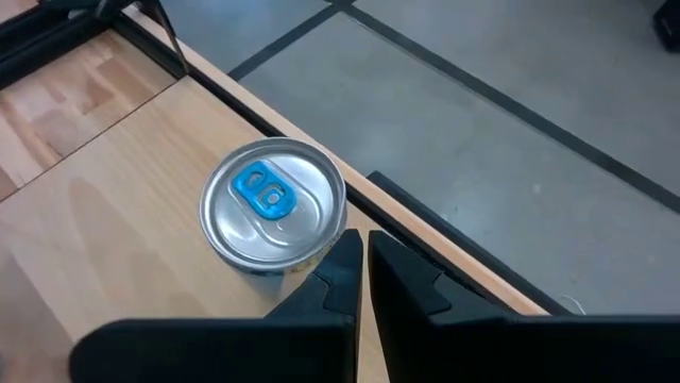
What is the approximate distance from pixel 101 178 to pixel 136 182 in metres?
0.030

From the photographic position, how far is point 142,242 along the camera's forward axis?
255 mm

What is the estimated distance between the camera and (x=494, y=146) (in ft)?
4.498

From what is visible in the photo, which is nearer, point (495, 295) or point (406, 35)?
point (495, 295)

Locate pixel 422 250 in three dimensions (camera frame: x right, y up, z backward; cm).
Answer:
(6.3, -4.6, -25.6)

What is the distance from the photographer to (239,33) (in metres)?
1.690

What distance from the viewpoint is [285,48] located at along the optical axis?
1.643 meters

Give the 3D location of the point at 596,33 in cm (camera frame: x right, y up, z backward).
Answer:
(127.2, 76.1, -168.1)

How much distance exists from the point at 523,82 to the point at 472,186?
625mm

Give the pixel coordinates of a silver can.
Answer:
[274,217]

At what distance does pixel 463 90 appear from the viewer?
4.962 feet

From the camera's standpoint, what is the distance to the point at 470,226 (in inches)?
47.53

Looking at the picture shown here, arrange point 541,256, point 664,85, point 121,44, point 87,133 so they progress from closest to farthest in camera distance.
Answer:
1. point 87,133
2. point 121,44
3. point 541,256
4. point 664,85

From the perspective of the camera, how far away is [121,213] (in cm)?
26.6

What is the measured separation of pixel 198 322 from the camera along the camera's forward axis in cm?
3.6

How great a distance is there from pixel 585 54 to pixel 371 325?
1936 millimetres

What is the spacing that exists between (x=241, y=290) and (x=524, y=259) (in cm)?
115.5

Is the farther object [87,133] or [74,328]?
[87,133]
